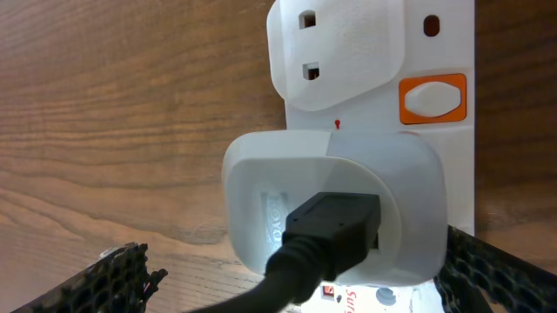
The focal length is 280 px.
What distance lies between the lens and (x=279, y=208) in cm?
8.3

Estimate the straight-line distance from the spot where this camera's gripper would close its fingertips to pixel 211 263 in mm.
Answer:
97

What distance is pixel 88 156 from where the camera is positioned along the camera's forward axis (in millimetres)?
212

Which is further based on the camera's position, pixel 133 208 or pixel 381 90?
pixel 133 208

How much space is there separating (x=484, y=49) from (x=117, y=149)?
21.2cm

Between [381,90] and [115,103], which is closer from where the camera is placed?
[381,90]

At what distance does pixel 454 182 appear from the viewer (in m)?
0.095

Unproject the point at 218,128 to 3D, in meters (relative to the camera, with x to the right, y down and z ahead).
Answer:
(-0.032, -0.015, 0.159)

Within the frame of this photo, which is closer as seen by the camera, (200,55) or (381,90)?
(381,90)

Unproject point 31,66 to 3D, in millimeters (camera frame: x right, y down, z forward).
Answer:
(-197, -72, 225)

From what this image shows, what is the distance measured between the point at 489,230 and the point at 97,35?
24.7 centimetres

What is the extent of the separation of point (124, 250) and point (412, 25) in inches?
4.47

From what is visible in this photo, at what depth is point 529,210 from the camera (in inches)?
4.15

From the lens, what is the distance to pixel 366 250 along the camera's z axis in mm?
54

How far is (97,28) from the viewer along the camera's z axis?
0.617 ft

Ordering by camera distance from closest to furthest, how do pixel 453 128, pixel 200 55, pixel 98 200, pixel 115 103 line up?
pixel 453 128
pixel 200 55
pixel 115 103
pixel 98 200

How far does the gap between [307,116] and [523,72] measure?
7.8 centimetres

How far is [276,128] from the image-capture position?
0.144 meters

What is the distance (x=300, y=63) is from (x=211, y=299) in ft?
0.515

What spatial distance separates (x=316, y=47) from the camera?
10.0 centimetres

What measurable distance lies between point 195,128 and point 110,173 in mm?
87

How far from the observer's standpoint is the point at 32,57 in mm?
223

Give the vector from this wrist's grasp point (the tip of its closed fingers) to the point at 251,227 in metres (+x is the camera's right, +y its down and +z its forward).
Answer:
(-0.007, -0.012, -0.005)

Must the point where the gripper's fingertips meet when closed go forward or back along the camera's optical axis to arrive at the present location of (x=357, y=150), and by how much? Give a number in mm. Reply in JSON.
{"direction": "back", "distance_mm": 20}

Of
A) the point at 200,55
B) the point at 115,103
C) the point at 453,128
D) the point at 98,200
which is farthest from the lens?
the point at 98,200

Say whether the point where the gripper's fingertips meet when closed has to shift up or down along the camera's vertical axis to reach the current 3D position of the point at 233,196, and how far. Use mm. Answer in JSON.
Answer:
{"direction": "up", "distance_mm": 22}

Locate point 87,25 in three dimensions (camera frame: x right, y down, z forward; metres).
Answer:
(-0.129, -0.089, 0.192)
